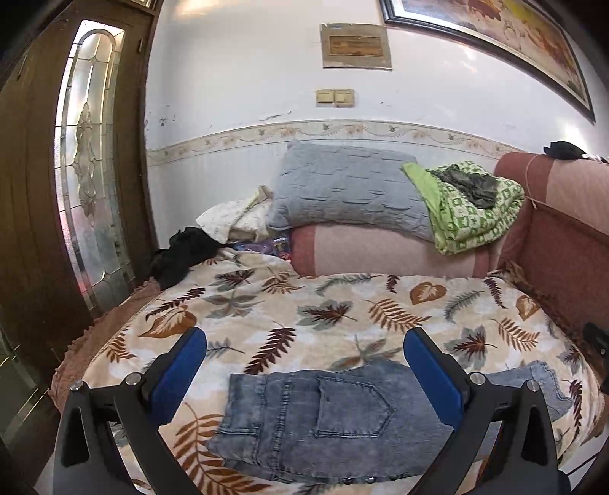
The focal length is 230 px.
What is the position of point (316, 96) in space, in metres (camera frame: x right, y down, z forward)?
(0.061, -0.759, 0.873)

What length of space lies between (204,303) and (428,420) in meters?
0.590

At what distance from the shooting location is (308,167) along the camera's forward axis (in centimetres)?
84.5

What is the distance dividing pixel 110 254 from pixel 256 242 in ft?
2.551

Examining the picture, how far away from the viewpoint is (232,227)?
2.769 ft

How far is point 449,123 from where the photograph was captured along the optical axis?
0.800 meters

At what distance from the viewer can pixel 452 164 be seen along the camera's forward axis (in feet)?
2.632

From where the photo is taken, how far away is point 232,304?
2.009 feet

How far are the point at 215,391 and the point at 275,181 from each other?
3.048 feet

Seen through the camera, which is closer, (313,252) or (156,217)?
(313,252)

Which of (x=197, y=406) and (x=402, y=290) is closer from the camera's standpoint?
(x=197, y=406)

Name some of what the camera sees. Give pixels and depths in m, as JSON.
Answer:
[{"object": "jeans", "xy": [316, 415], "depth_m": 0.273}, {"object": "leaf-print blanket", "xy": [305, 305], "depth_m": 0.643}]

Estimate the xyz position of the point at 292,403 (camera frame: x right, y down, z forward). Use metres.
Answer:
(-0.016, 0.203, 0.290)

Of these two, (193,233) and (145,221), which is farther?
(145,221)

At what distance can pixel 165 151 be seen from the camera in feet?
3.504

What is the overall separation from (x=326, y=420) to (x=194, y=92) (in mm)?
1463

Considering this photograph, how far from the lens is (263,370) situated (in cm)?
41.8

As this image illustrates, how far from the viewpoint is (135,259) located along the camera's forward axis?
3.409 feet
